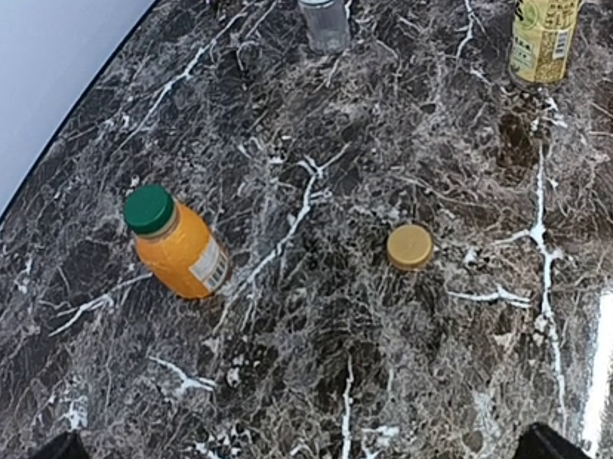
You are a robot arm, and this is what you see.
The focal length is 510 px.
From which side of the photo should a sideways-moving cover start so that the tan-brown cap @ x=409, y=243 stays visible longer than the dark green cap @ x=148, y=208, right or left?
left
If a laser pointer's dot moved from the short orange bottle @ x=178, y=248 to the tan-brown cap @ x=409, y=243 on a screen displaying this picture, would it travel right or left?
right
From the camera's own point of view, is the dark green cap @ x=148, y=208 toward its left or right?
left
